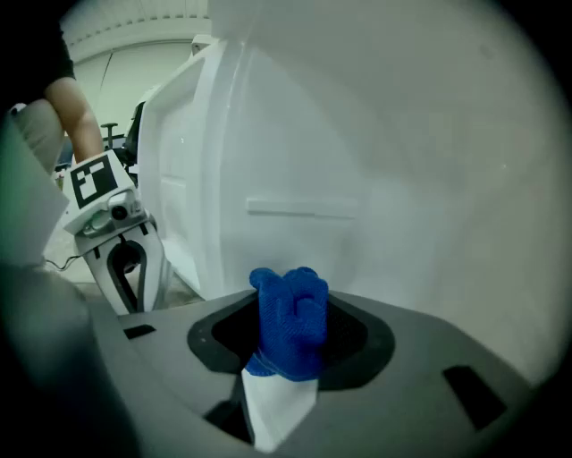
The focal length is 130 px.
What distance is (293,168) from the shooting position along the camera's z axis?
117 mm

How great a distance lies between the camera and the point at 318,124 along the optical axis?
0.351 ft

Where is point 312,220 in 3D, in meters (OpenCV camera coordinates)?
(0.026, -0.006, 0.136)

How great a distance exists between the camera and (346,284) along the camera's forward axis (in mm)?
161

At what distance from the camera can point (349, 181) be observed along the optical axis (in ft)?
0.425

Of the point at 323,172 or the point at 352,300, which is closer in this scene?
the point at 352,300

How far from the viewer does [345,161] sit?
123mm

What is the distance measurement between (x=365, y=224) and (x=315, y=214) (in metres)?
0.062

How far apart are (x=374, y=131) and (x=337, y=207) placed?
9.7 cm

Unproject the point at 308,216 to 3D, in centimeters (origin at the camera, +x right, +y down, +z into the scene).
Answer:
(2.2, -1.0, 13.4)

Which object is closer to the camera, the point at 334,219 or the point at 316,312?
the point at 316,312

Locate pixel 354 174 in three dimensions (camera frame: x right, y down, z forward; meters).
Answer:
(0.071, -0.054, 0.129)

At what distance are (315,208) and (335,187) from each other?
0.098ft

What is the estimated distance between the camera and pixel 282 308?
7.9 centimetres

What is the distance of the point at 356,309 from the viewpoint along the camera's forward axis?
0.069 m

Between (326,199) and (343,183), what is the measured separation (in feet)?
0.083

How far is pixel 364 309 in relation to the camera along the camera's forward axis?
0.067 metres

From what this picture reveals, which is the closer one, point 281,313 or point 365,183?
point 281,313

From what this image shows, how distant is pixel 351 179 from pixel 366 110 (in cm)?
8.2

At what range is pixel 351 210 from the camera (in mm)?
140

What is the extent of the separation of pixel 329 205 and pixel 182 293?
31.1 cm
